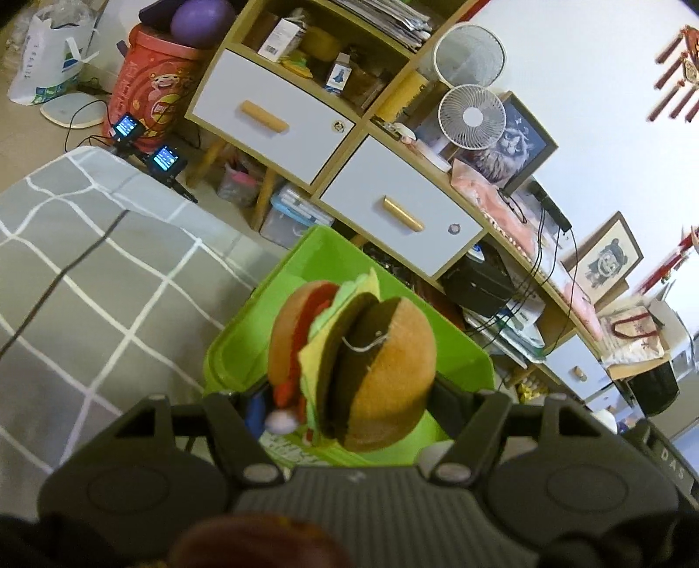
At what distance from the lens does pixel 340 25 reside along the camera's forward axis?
2.070 feet

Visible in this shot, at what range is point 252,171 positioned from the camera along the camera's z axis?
2.622ft

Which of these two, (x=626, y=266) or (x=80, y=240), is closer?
(x=80, y=240)

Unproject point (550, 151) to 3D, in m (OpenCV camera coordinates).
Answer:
(0.637, -0.489, 0.848)

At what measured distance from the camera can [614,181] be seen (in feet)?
2.847

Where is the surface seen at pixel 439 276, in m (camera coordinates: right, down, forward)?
(0.227, -0.065, 0.870)

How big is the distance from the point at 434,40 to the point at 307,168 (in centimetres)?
41.8

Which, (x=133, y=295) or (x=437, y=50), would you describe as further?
(x=437, y=50)

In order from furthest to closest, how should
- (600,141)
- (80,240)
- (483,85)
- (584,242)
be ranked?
(584,242) → (600,141) → (483,85) → (80,240)

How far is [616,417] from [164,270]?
1985 mm

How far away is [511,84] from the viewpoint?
0.743 meters

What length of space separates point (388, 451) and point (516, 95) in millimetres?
1017

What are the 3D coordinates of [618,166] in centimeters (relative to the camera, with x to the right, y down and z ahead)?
(96.6, -49.4, 82.8)

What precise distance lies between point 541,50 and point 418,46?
1.709 ft

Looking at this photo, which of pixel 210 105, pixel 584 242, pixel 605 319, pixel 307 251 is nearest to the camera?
pixel 307 251

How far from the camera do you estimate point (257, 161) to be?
78.2 centimetres

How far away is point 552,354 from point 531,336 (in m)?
0.139

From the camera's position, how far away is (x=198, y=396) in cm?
19.4

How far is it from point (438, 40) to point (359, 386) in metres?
0.713

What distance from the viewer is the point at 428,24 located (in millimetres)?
485

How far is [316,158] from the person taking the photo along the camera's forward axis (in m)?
0.698

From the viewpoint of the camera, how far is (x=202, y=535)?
0.038m

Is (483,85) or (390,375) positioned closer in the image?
(390,375)
